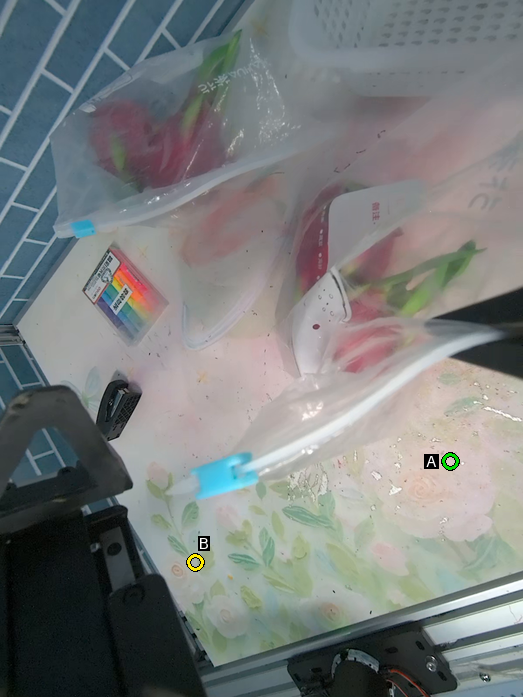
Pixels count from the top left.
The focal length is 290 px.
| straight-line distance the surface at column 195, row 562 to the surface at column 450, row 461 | 15.8 inches |
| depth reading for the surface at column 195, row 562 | 19.1 inches |
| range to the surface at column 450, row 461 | 12.8 inches |
